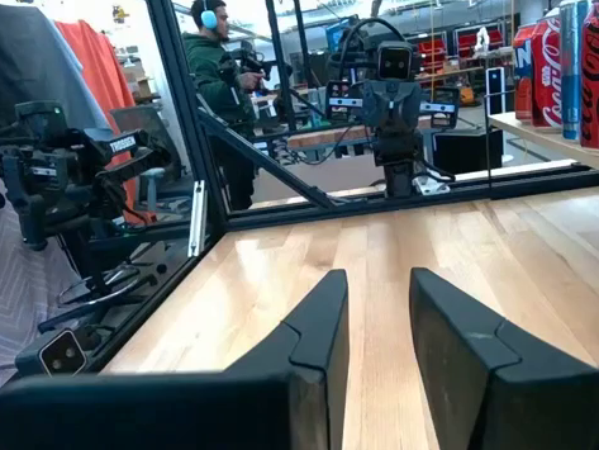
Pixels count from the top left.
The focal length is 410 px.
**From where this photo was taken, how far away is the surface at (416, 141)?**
698 millimeters

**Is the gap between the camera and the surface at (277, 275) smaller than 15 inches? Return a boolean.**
False

